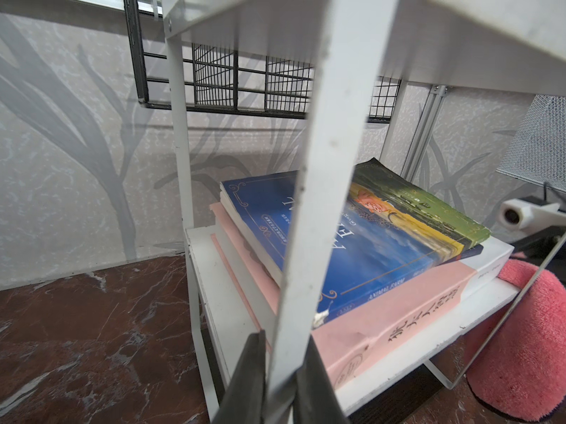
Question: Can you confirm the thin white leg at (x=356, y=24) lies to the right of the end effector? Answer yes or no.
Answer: Yes

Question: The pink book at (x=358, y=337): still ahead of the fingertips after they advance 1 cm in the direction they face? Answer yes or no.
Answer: Yes

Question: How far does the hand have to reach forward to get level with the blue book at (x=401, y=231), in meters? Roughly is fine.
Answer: I'd say 0.11 m.

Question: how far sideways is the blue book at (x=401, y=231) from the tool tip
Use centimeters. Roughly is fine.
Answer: 10 cm right or so.

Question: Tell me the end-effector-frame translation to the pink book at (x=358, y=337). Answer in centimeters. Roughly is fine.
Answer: It's 4 cm right, 3 cm down and 3 cm forward.

